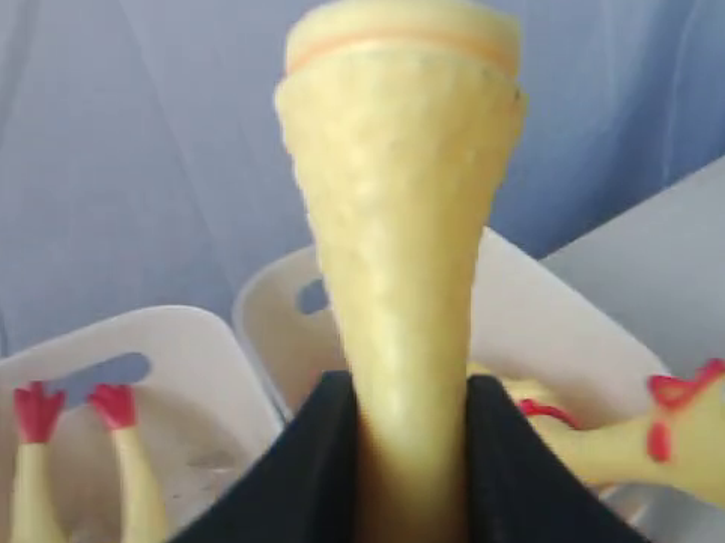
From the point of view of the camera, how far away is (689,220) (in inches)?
29.25

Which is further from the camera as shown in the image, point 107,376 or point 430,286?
point 107,376

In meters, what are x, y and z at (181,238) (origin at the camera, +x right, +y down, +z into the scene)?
(-0.151, -0.028, 0.628)

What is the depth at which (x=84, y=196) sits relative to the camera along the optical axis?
566mm

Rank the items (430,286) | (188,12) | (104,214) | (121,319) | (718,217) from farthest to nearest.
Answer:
(718,217)
(104,214)
(188,12)
(121,319)
(430,286)

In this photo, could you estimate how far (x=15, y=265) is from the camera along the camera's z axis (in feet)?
1.856

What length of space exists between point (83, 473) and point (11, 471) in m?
0.039

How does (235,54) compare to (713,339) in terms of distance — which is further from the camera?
(713,339)

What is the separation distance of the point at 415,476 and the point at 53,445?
0.424 metres

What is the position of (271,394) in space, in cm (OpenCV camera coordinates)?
(-4.9, 6.7, 41.0)

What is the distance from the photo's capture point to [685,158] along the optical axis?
954 millimetres

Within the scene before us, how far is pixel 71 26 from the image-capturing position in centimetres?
49.7

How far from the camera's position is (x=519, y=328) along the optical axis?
487 mm

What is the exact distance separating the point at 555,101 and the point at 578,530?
0.766 metres

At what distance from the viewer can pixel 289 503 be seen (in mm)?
80

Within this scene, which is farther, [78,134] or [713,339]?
[713,339]

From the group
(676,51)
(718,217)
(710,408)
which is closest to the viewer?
(710,408)

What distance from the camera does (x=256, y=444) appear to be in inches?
18.54

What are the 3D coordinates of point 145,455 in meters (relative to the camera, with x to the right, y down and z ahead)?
(-0.129, 0.109, 0.462)

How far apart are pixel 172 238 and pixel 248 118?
11.8 centimetres

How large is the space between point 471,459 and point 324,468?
0.021 meters

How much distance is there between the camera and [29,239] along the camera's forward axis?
1.840 ft

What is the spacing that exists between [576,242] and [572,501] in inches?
27.01
